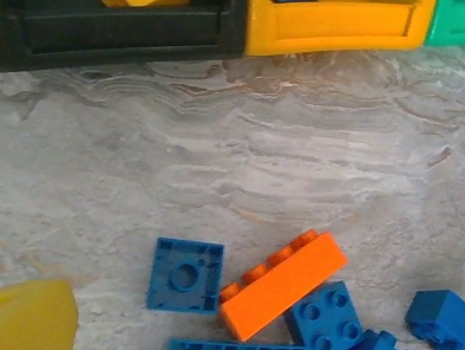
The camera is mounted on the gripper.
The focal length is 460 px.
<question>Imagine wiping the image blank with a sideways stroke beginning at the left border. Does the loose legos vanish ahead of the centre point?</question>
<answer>No.</answer>
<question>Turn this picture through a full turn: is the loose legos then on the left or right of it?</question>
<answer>Right.</answer>
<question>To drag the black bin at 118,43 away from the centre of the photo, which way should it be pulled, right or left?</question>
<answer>Left.</answer>
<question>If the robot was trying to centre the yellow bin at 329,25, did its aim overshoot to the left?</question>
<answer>Yes.</answer>
